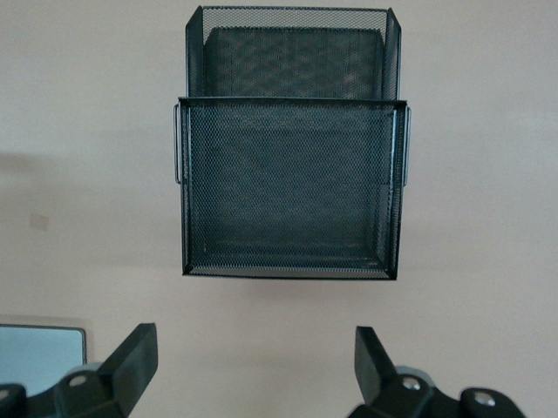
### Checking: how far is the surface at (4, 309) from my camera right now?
0.557 m

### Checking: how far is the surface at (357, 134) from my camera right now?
0.510 m

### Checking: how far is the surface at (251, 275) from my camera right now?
0.388 m

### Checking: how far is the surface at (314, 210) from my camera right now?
0.524 m

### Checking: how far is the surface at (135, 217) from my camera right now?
0.535 m

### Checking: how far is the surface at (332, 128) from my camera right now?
0.510 m

